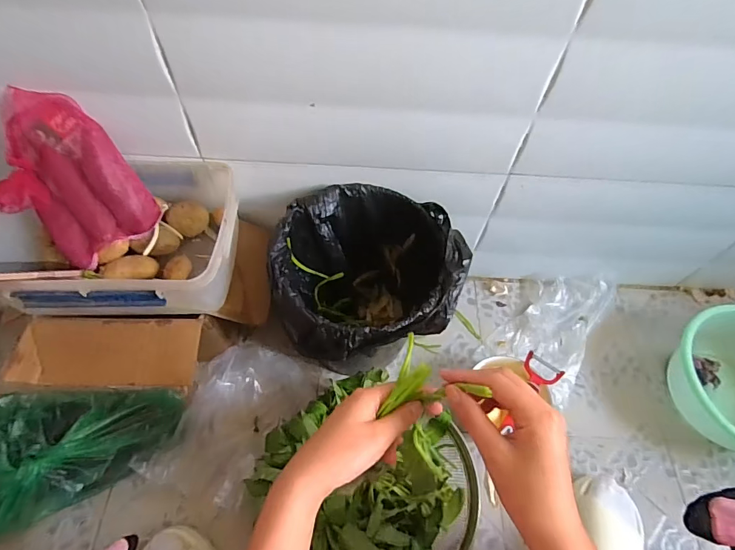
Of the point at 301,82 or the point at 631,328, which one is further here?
the point at 631,328

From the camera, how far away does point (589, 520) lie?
2.061ft

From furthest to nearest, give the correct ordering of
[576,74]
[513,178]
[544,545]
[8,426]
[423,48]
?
1. [513,178]
2. [576,74]
3. [423,48]
4. [8,426]
5. [544,545]

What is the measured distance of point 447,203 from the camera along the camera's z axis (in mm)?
892

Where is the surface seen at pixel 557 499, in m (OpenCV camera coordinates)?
(0.125, 0.148, 0.273)

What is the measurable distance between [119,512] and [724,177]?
3.661ft

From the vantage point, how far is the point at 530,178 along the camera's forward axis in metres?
0.874

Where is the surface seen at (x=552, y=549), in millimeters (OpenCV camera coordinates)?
(120, 179, 270)

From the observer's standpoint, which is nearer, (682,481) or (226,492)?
(226,492)

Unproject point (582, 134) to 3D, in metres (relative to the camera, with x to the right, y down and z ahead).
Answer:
(0.430, -0.281, 0.830)

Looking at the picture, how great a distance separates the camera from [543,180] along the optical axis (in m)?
0.866

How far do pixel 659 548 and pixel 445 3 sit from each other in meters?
0.934

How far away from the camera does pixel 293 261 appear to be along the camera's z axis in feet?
2.136

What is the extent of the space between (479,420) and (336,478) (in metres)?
0.114

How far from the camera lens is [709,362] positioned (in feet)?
2.552

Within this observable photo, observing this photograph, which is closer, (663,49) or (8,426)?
(8,426)

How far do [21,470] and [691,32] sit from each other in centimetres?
116.7

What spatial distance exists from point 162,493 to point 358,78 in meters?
0.734

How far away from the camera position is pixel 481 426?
30.4 cm

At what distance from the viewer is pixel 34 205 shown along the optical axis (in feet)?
1.840

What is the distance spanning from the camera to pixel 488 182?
877 mm

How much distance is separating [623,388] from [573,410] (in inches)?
4.92

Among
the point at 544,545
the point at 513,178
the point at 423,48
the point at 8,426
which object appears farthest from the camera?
the point at 513,178
